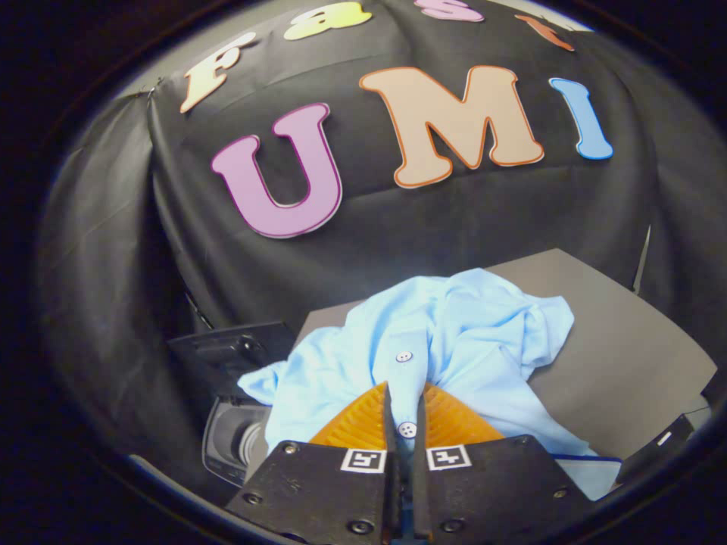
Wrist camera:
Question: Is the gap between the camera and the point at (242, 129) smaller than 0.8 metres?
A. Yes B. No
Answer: A

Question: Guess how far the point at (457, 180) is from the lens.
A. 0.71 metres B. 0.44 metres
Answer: B

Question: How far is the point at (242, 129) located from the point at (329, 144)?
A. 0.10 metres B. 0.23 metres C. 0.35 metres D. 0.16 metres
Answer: B

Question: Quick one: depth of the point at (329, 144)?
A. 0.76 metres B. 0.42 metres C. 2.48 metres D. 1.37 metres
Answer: B

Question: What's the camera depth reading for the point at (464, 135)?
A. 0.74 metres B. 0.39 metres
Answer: B

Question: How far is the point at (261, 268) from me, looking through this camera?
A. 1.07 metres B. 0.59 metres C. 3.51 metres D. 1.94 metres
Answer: B

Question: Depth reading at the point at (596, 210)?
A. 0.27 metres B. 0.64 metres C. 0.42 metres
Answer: C

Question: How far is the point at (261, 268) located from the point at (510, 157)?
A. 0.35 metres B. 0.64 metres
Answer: B

